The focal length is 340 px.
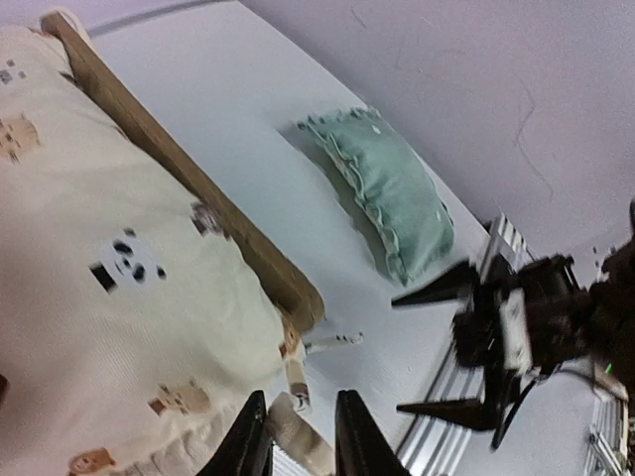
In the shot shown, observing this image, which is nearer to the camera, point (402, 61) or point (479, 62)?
point (479, 62)

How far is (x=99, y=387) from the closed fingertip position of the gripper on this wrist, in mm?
81

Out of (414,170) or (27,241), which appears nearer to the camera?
(27,241)

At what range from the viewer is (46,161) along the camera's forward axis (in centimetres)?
12.5

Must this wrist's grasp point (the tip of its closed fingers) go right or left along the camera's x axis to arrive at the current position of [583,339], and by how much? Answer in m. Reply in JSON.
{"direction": "right", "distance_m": 0.198}

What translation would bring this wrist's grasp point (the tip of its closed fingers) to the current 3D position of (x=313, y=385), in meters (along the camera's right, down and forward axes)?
(0.005, 0.105, 0.233)

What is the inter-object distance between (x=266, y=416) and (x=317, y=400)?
0.879 ft

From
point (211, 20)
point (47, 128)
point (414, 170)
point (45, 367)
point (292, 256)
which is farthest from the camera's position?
point (211, 20)

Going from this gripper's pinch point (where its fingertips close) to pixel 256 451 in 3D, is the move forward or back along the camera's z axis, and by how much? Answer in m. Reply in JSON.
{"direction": "back", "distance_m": 0.023}

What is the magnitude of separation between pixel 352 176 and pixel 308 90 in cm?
20.1

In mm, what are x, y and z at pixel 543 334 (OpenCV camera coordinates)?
(179, 78, 206)

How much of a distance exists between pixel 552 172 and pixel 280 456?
58.3 cm

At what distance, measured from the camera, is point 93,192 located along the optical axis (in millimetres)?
137

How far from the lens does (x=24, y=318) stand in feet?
0.292

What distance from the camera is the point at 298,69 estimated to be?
21.48 inches

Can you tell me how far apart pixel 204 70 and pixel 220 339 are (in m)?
0.439

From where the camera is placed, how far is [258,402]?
8.4cm

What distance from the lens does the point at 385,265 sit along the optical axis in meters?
0.434

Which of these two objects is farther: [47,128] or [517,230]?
[517,230]

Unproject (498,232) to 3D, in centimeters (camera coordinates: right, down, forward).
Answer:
(36.3, 0.0, 57.4)

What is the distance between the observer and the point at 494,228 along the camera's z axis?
58.5cm

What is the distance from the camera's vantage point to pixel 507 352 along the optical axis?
0.154m

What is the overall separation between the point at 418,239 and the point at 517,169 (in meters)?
0.274

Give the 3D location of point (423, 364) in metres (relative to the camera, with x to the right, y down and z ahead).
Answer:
(0.148, 0.169, 0.394)

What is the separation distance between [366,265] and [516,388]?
0.812ft

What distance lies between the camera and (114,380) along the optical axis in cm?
11.0

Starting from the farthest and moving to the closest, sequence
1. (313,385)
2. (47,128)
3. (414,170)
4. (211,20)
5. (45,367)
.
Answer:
1. (211,20)
2. (414,170)
3. (313,385)
4. (47,128)
5. (45,367)
